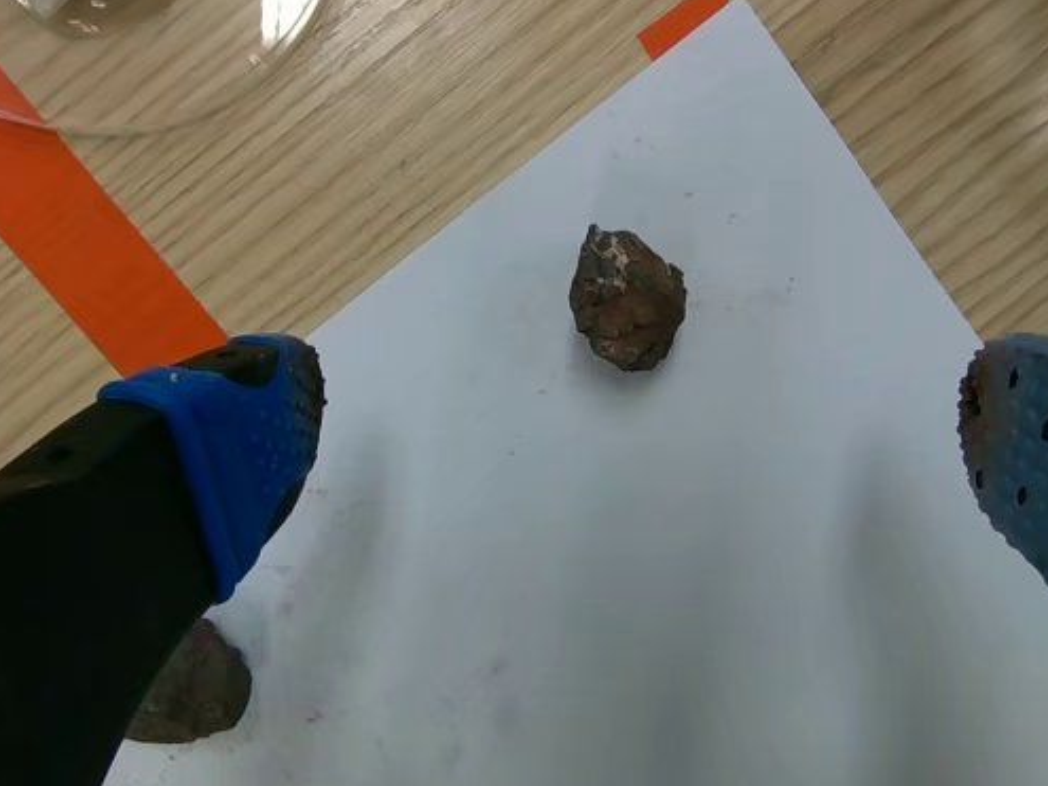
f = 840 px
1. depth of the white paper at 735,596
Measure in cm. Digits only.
17.0
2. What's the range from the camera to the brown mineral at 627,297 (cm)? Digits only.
14.1
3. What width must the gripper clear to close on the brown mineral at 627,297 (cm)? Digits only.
2.1
